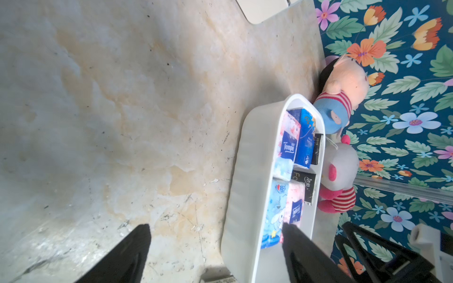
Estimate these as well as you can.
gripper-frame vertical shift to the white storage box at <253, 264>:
down by 8.6cm
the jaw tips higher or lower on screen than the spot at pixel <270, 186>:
lower
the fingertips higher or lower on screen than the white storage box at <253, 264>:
higher
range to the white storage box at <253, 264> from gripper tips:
9.7cm
